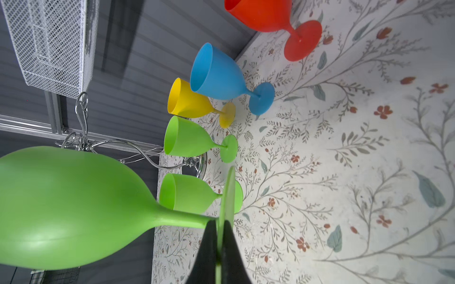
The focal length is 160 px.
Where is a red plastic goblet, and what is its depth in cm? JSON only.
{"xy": [266, 15], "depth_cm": 23.7}
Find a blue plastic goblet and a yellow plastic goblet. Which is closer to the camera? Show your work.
Blue plastic goblet: pixel (217, 80), depth ≈ 26.9 cm
Yellow plastic goblet: pixel (190, 104), depth ≈ 37.3 cm
Comparison: 26.9 < 37.3
Closer: blue plastic goblet
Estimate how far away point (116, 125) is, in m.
0.77
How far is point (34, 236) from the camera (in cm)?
8.6
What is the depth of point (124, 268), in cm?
69.0
